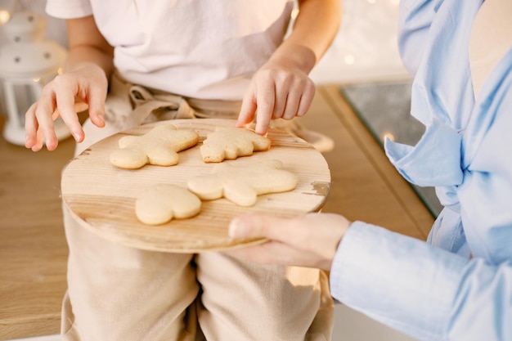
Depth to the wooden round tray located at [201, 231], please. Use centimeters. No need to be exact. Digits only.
85
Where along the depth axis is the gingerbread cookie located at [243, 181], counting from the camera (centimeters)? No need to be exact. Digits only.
90
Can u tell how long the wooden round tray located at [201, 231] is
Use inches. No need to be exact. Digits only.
11
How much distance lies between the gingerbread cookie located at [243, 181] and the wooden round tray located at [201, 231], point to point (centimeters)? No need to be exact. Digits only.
8
